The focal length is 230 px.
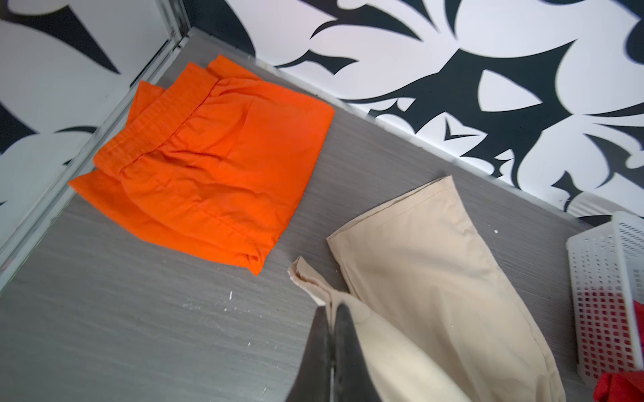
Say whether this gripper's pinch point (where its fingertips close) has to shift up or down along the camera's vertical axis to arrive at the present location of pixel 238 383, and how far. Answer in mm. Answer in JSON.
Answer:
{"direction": "down", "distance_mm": 188}

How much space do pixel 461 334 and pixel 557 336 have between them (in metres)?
0.236

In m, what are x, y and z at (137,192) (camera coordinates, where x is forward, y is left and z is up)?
(0.294, 0.250, 0.002)

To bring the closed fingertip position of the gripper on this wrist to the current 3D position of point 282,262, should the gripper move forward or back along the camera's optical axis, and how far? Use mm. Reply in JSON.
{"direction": "forward", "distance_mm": 264}

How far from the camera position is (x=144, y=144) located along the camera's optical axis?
1.033ft

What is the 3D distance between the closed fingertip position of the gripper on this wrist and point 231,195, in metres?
0.282

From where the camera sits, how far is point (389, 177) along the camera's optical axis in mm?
460

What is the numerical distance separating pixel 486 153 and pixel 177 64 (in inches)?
25.61

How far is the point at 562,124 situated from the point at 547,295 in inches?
13.15

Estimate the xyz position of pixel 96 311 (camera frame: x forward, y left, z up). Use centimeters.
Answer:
(28.5, 29.5, -13.9)

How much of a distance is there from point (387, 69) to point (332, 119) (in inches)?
5.10

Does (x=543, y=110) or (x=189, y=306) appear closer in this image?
(x=189, y=306)

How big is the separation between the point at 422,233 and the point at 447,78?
0.267 meters

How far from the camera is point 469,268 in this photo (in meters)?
0.449

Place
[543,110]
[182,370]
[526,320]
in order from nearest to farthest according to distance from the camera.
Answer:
1. [182,370]
2. [543,110]
3. [526,320]

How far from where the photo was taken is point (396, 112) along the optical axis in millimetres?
486

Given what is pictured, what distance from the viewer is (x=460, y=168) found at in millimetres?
517

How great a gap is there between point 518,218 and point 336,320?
0.619 m

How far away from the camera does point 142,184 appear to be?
0.970 feet

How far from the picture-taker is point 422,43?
0.359m

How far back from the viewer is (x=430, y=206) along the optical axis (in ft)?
1.528

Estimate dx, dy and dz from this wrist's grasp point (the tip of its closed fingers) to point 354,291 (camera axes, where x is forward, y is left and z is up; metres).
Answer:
(0.281, -0.044, -0.102)

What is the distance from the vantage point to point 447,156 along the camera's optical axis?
53.1 centimetres

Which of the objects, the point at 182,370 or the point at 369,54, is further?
the point at 369,54

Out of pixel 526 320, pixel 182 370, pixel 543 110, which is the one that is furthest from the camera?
pixel 526 320

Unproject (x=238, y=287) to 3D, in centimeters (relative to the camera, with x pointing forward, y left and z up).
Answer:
(33.3, 13.4, -12.9)
